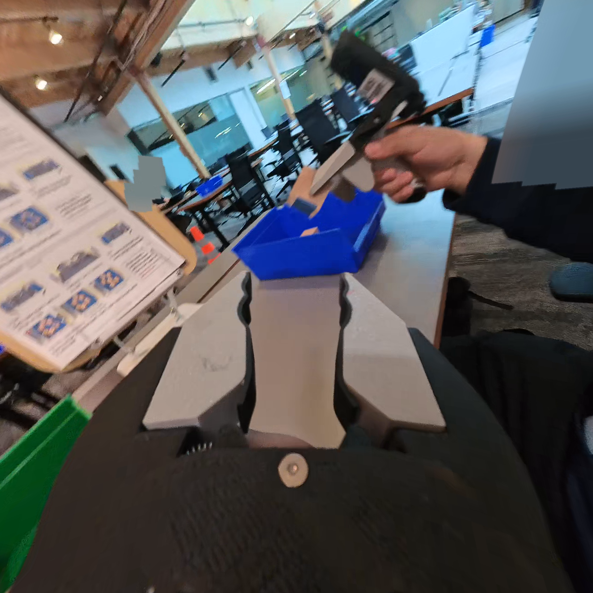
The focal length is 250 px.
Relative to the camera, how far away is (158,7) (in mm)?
3786

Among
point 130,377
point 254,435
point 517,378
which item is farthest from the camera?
point 517,378

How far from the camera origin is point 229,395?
0.223 feet

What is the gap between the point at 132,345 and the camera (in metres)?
0.67

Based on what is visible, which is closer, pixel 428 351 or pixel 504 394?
pixel 428 351

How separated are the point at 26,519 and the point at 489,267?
1.75 m

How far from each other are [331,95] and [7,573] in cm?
341.6

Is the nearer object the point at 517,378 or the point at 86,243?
the point at 517,378

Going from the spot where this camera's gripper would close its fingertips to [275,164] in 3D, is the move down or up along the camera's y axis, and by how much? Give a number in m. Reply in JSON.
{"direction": "up", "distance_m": 2.252}

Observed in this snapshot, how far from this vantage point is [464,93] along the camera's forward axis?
1.30 meters

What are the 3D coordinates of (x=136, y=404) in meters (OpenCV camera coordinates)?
(-0.042, 0.028, 0.066)

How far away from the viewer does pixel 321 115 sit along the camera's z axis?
2323mm

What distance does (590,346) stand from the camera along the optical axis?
86.9cm

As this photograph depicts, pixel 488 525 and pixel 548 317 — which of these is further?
pixel 548 317

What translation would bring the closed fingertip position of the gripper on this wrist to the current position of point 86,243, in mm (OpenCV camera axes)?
(-387, -83, 305)

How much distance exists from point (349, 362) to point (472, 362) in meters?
0.46

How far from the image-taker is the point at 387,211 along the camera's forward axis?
0.60m

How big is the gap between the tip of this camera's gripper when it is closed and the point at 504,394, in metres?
0.40

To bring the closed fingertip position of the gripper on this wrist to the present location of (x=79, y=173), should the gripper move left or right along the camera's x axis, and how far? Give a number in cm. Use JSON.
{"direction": "left", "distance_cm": 41.0}

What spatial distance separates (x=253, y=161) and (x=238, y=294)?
13.409 feet

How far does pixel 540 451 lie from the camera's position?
0.29 metres

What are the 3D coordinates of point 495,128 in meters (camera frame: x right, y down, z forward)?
(2.032, -1.717, 2.540)

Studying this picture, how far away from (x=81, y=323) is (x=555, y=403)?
71.7 centimetres

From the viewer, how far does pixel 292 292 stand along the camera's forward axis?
20.31 inches

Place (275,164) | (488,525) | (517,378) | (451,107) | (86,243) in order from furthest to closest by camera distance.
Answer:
1. (275,164)
2. (451,107)
3. (86,243)
4. (517,378)
5. (488,525)

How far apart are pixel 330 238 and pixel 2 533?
2.004ft

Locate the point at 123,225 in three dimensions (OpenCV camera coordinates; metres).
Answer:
(-0.346, -0.143, 0.499)
